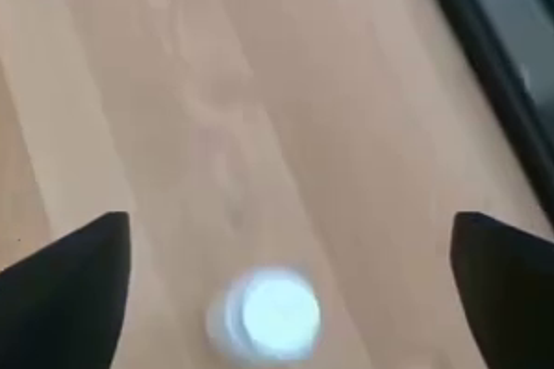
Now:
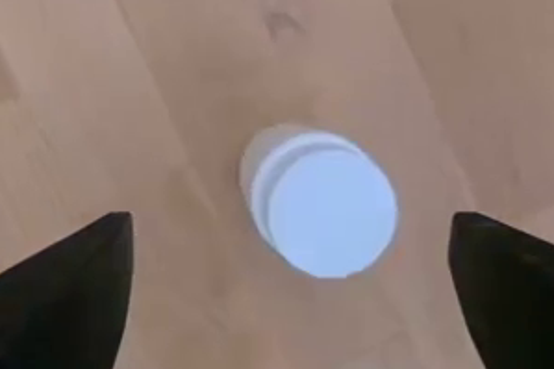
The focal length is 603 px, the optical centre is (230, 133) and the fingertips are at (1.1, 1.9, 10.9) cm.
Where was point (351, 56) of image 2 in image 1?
[283, 244]
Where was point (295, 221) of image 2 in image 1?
[265, 312]
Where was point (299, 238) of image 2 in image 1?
[264, 326]
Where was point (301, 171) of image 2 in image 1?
[262, 290]
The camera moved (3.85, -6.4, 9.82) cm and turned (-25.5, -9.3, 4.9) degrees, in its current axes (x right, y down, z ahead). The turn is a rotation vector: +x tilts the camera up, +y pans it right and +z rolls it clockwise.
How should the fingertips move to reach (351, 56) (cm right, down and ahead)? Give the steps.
In image 1: (283, 244)
Lens distortion: small
Corrected for the turn = (283, 244) rotated by (25.5, 9.3, -4.9) degrees = (386, -40)
Disparity in y = -40 - 56 = -96 px
Pixels from centre = -40 - 133 = -173 px
Depth = (focal length * move down - pixels from centre * move ahead) / disparity = (603 * (-6.4) - (-173) * 9.82) / (-96) = (-3859.2 - (-1698.86)) / (-96) = -2160.34 / (-96) = 22.5 cm
Right of the camera = (x - centre x) * depth / focal length = (351 - 230) * 22.5 / 603 = 4.5 cm
Down from the camera = (y - centre y) * depth / focal length = (56 - 133) * 22.5 / 603 = -2.9 cm
Offset = (right, down, depth) - fingertips = (4.5, -2.9, 22.5) - (1.1, 1.9, 10.9) = (3.4, -4.8, 11.6) cm
Between the fingers? no
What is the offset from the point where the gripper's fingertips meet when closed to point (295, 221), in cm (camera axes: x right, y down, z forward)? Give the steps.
In image 1: (265, 312)
Lens distortion: small
Corrected for the turn = (265, 312) rotated by (25.5, 9.3, -4.9) degrees = (368, 31)
Disparity in y = 31 - 221 = -190 px
Pixels from centre = 31 - 133 = -102 px
Depth = (focal length * move down - pixels from centre * move ahead) / disparity = (603 * (-6.4) - (-102) * 9.82) / (-190) = (-3859.2 - (-1001.64)) / (-190) = -2857.56 / (-190) = 15.0 cm
Right of the camera = (x - centre x) * depth / focal length = (295 - 230) * 15.0 / 603 = 1.6 cm
Down from the camera = (y - centre y) * depth / focal length = (221 - 133) * 15.0 / 603 = 2.2 cm
Offset = (right, down, depth) - fingertips = (1.6, 2.2, 15.0) - (1.1, 1.9, 10.9) = (0.5, 0.3, 4.1) cm
Between the fingers? no
